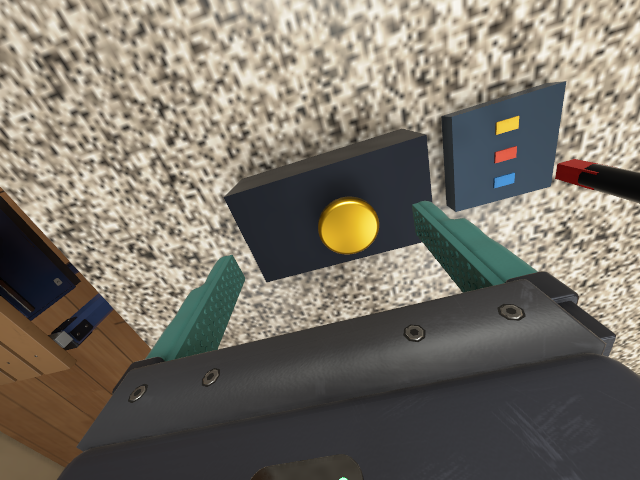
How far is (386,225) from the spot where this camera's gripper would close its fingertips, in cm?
10.7

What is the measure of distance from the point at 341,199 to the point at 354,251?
4.8cm

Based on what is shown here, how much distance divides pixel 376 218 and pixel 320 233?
48 mm

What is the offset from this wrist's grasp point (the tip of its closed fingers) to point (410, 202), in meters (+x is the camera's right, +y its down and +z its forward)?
(0.081, -0.037, 0.075)

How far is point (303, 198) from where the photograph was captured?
0.735 feet

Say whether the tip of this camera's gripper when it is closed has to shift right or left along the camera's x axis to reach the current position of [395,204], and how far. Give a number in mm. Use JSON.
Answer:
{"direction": "right", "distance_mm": 68}

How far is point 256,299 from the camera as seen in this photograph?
361mm

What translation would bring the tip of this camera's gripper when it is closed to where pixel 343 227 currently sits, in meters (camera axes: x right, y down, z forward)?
(0.018, -0.013, 0.054)

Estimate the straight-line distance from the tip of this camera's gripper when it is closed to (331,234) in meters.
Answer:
0.058

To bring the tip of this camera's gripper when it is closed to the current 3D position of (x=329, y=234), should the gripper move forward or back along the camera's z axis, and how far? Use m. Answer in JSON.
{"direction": "forward", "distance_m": 0.057}

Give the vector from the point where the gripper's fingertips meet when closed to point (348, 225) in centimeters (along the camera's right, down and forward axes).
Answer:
(2.2, -1.4, 5.3)

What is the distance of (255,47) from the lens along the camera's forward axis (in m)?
0.223

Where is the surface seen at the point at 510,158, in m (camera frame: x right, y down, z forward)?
(0.192, -0.082, 0.250)

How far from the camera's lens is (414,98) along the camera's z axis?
24.5 cm

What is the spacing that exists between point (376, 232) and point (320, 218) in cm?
4.9

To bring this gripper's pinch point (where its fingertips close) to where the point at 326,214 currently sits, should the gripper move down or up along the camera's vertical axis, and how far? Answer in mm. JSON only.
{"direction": "up", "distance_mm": 23}

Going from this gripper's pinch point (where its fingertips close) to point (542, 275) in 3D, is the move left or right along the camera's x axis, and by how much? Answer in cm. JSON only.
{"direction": "right", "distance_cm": 6.3}

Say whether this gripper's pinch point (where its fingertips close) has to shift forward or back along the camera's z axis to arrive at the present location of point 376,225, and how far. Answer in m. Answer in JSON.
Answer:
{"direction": "forward", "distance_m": 0.054}

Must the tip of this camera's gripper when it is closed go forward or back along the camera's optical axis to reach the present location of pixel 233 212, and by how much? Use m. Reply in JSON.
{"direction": "forward", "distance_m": 0.076}

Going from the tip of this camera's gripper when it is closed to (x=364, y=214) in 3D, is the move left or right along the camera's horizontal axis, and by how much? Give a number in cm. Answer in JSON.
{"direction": "right", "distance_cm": 3.4}
